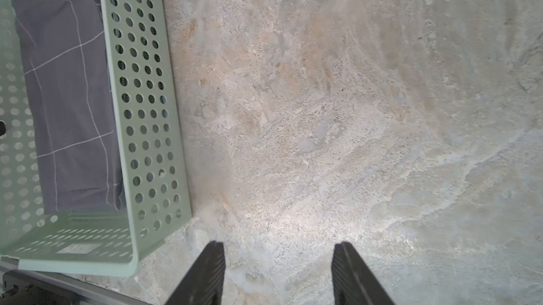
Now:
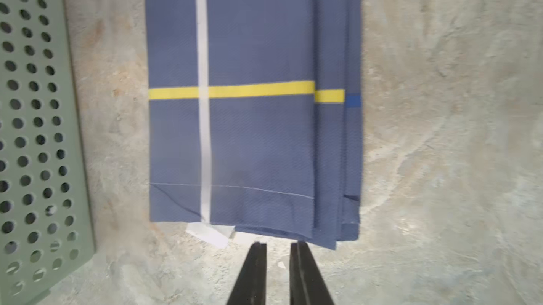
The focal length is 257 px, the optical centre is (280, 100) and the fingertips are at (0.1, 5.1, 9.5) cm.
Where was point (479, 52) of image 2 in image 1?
out of view
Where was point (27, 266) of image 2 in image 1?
[150, 215]
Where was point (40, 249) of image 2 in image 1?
[157, 204]
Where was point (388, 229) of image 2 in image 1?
[450, 232]
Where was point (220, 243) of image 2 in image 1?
[284, 222]
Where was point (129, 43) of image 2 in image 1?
[218, 40]
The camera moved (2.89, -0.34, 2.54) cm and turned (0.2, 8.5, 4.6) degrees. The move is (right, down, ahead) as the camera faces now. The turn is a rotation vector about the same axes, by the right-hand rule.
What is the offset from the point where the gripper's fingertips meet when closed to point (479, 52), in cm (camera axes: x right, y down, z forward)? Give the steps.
Same point in image 1: out of view, so can't triangulate
Depth by eye ~ 17.7 cm
Right of the camera ~ 13.7 cm
Down from the camera ~ -3.1 cm
From the fingertips = (right, down, depth) - fingertips = (13.7, -3.1, 17.7) - (0.1, 5.1, 9.5) = (13.6, -8.2, 8.2) cm
Between the fingers? no
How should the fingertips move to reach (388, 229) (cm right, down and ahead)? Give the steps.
Same point in image 1: (450, 232)
Lens distortion: small
With the camera's turn undone = (450, 232) rotated by (-0.2, -8.5, -4.6) degrees = (409, 211)
Shift in x = 409 - 388 = 21 px
Pixels from centre = 409 - 280 = 129 px
Depth = (focal length * move right - pixels from centre * move ahead) / shift = (257 * 2.89 - 129 * 2.54) / 21 = (742.73 - 327.66) / 21 = 415.07 / 21 = 19.8 cm
Right of the camera ~ 8.3 cm
Down from the camera ~ 9.3 cm
From the fingertips = (right, down, depth) - fingertips = (8.3, 9.3, 19.8) - (0.1, 5.1, 9.5) = (8.2, 4.2, 10.3) cm
Between the fingers? no
